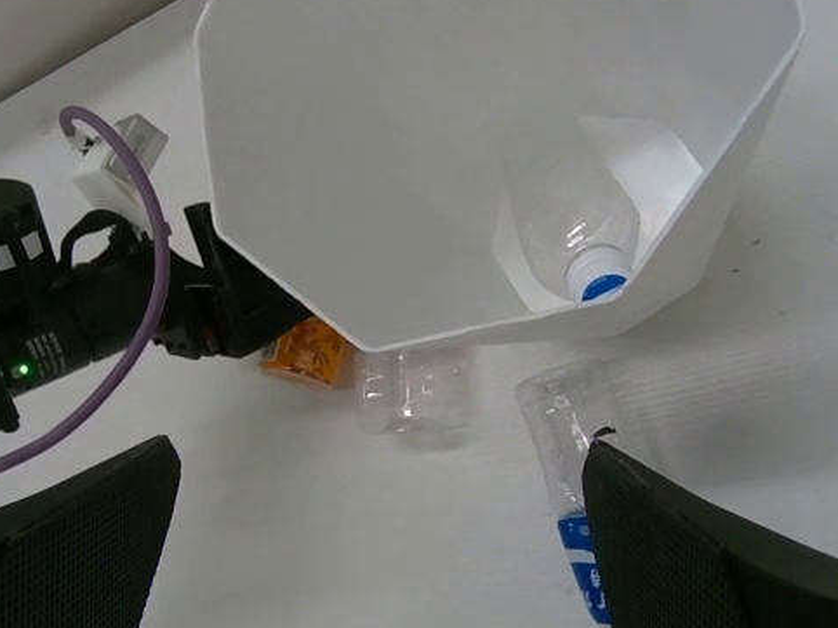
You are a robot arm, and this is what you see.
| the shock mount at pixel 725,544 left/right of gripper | not found |
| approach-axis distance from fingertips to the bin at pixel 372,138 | 0.25 meters |
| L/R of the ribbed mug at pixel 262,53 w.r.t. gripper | not found |
